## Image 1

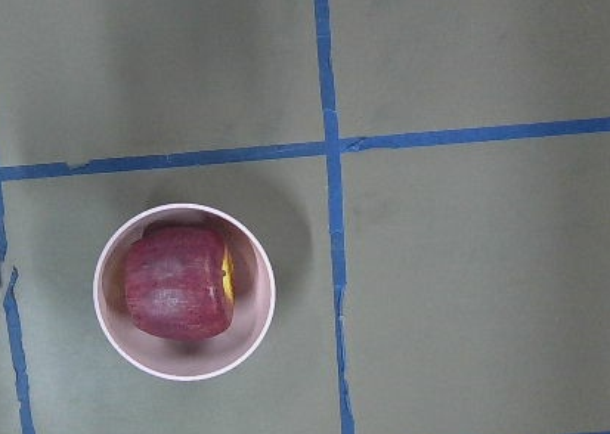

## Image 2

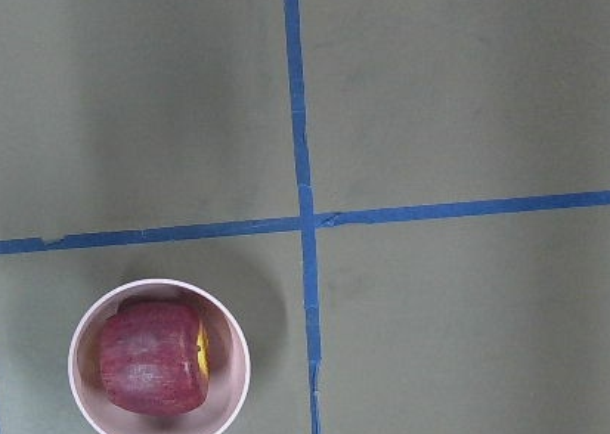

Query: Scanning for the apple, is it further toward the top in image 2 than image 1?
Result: no
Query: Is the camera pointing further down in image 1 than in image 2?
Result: yes
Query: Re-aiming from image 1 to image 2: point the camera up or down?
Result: up
